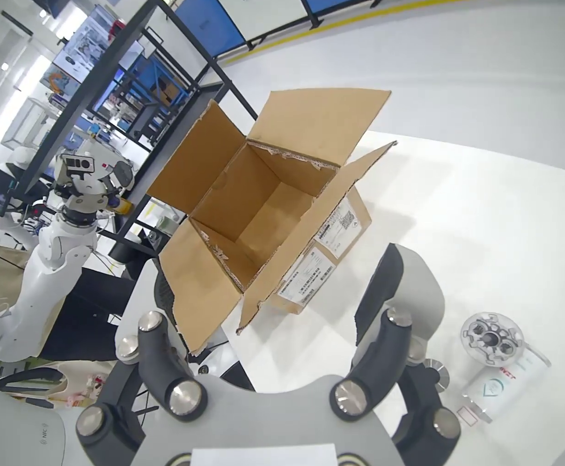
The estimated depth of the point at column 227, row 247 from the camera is 487mm.
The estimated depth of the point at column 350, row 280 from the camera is 402mm.
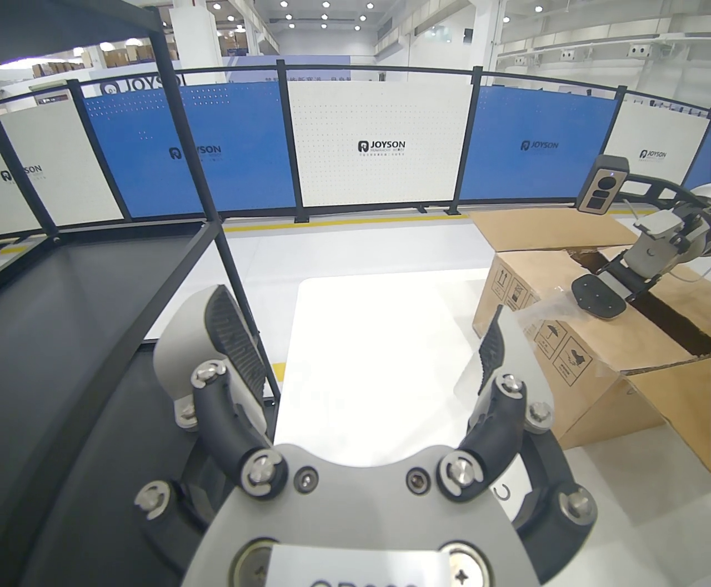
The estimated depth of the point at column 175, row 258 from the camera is 437mm.
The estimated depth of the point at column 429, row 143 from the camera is 2257mm.
